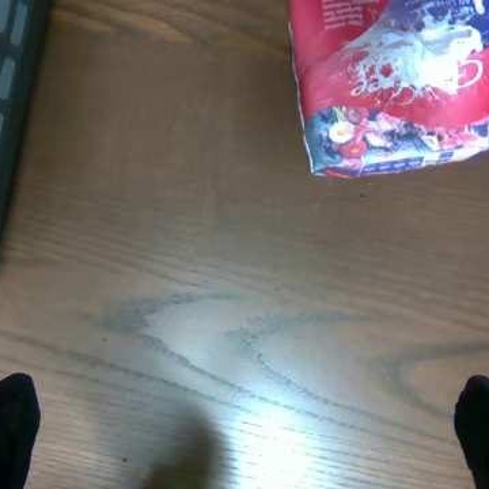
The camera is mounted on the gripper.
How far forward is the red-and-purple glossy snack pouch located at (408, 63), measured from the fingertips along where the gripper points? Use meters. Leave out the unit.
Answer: 0.212
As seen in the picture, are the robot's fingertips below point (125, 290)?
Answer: yes
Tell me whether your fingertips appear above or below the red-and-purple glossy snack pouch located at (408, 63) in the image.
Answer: below
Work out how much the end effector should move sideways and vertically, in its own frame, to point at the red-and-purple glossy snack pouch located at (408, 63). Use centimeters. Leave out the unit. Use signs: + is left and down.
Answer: [-9.8, -5.5]
